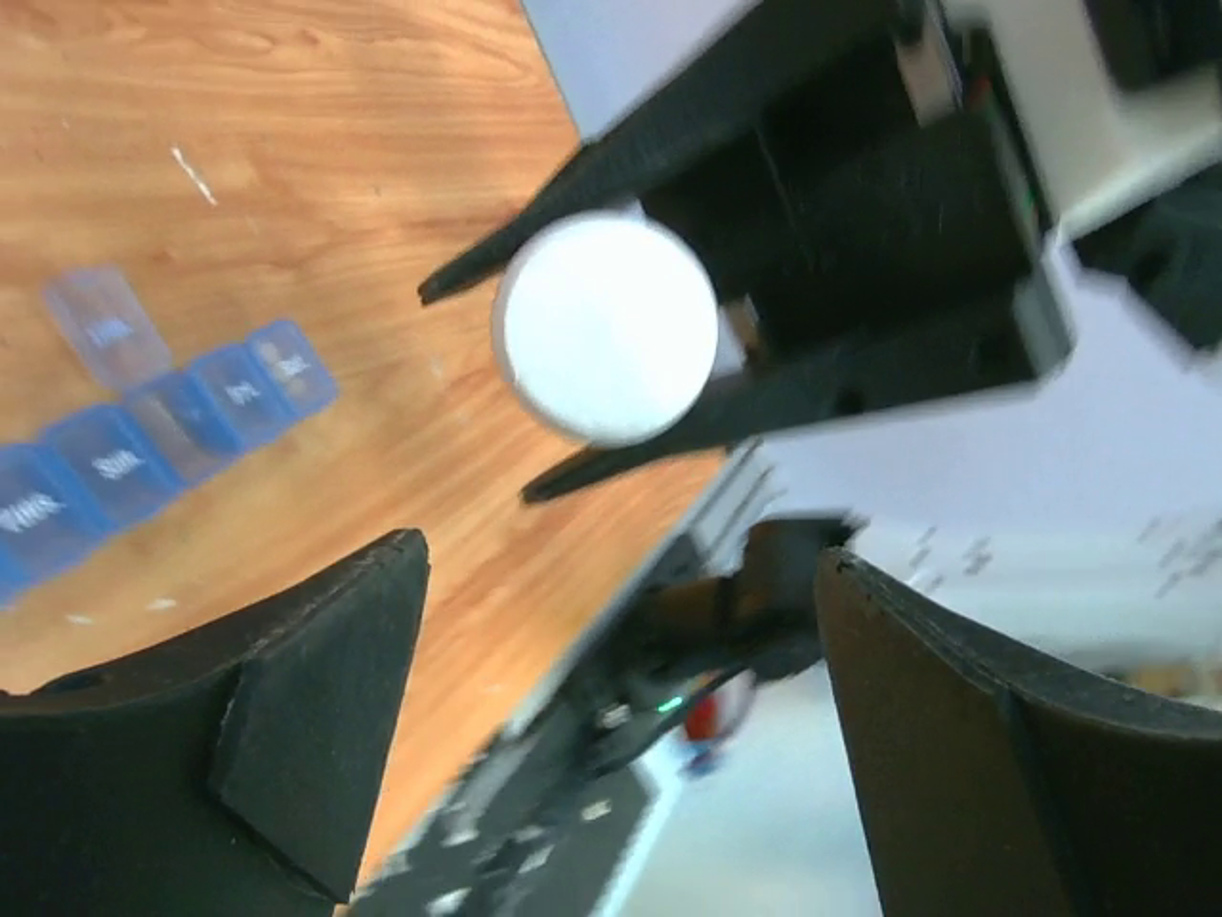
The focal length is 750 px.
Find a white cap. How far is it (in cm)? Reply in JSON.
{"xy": [604, 314], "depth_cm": 13.8}
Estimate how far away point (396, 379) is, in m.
0.388
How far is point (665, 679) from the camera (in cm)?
47.5
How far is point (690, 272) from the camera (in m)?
0.140
